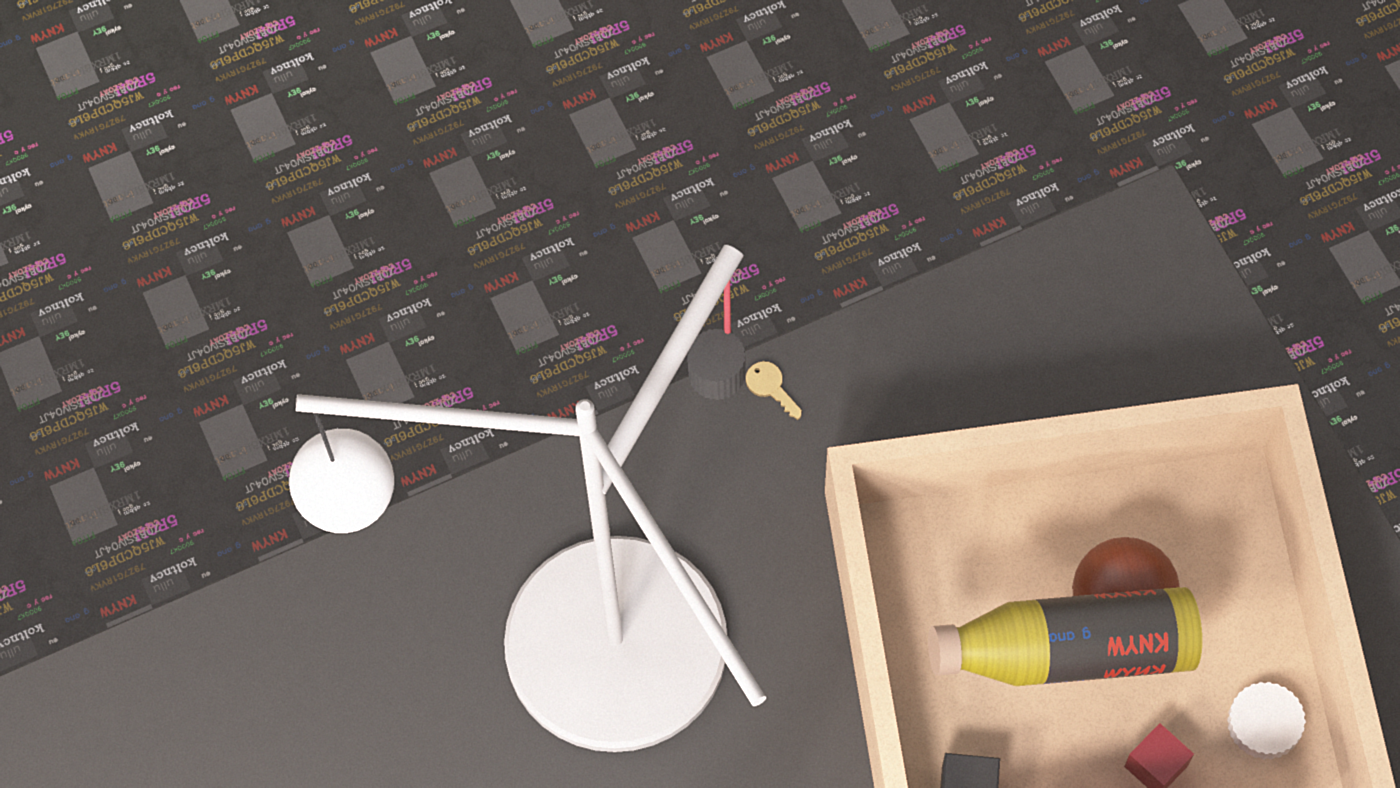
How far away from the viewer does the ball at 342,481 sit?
It's 5.1 feet away.

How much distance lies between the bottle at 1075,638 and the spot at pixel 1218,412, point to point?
It comes to 0.6 feet.

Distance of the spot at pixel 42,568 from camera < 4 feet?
nope

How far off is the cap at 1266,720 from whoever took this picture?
Looks like 6.0 feet.

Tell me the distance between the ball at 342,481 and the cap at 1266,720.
Roughly 2.0 feet.

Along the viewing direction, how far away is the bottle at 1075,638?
I'd say 5.7 feet.

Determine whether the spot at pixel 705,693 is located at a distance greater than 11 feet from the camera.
nope

